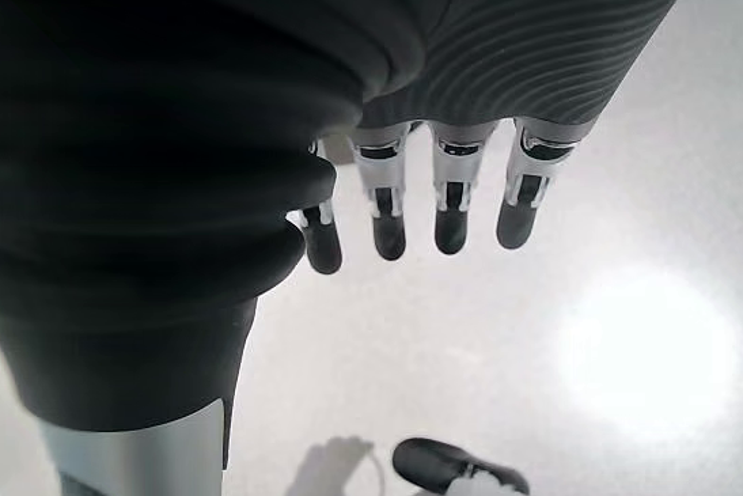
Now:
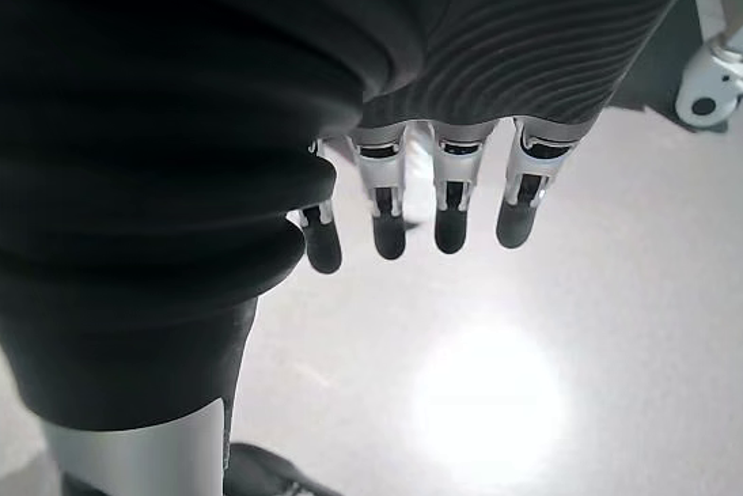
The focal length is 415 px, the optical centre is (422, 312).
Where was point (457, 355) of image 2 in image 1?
[587, 307]
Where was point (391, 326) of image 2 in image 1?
[512, 300]
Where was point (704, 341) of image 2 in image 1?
out of view
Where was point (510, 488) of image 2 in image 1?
[691, 426]
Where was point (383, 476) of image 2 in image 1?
[550, 442]
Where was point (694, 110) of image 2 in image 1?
out of view
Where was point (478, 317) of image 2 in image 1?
[598, 262]
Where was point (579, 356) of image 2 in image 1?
[730, 266]
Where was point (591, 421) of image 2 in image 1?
out of view
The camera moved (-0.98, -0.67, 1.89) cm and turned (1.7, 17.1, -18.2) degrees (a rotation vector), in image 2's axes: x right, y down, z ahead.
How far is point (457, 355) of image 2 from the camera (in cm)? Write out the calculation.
In image 1: (587, 307)
Lens distortion: small
Corrected for the turn = (587, 307) rotated by (-1.7, -17.1, 18.2) degrees = (449, 349)
Disparity in x = 449 - 457 = -8 px, too small to triangulate
Estimated depth ≈ 59.6 cm
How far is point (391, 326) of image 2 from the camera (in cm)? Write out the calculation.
In image 1: (512, 300)
Lens distortion: small
Corrected for the turn = (512, 300) rotated by (-1.7, -17.1, 18.2) degrees = (386, 321)
Disparity in x = 386 - 391 = -5 px, too small to triangulate
Estimated depth ≈ 59.5 cm
